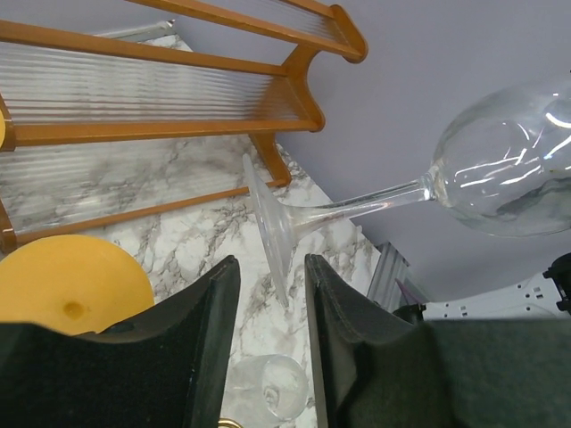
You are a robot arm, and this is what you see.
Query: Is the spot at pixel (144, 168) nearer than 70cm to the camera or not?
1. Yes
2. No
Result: 1
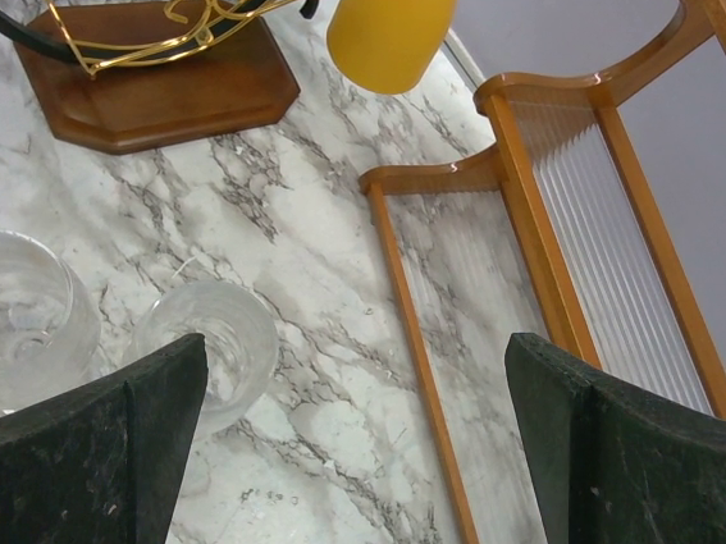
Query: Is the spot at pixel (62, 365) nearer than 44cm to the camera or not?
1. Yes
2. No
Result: 1
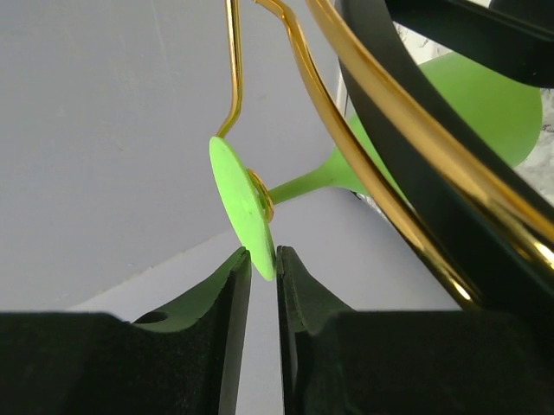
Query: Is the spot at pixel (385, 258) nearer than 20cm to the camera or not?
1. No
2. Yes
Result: 1
